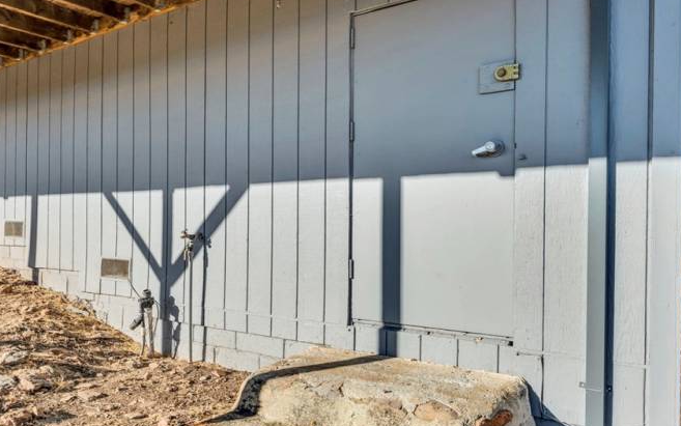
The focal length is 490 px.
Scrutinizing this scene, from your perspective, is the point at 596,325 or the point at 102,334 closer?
the point at 596,325

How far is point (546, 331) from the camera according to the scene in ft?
7.72

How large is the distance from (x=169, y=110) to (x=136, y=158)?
58 cm

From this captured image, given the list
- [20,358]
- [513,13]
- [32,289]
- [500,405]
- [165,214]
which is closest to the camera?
[500,405]

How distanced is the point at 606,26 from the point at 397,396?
6.24 feet

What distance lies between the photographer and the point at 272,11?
11.3 ft

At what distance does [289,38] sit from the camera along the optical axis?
335 cm

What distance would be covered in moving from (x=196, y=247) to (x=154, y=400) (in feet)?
3.90

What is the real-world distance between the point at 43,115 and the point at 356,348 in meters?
4.34

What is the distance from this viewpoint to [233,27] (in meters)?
3.66

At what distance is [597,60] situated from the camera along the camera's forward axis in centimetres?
220

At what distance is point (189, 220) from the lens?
12.8 ft

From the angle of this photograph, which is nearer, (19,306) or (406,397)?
(406,397)

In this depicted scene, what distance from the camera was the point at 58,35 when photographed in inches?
189

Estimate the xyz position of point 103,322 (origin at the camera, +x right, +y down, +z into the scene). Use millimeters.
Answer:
(-2130, 988, 4545)

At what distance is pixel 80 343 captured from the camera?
4.05m

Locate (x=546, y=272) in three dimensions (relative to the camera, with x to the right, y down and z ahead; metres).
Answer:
(1.00, 0.29, 2.36)

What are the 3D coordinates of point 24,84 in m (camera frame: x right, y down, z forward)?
(-3.45, -1.41, 5.55)

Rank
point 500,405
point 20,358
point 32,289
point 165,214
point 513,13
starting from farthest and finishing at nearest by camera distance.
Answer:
1. point 32,289
2. point 165,214
3. point 20,358
4. point 513,13
5. point 500,405

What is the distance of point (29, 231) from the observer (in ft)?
17.8

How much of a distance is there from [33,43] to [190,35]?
225 centimetres

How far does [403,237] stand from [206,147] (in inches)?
71.3

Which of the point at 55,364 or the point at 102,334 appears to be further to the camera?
the point at 102,334
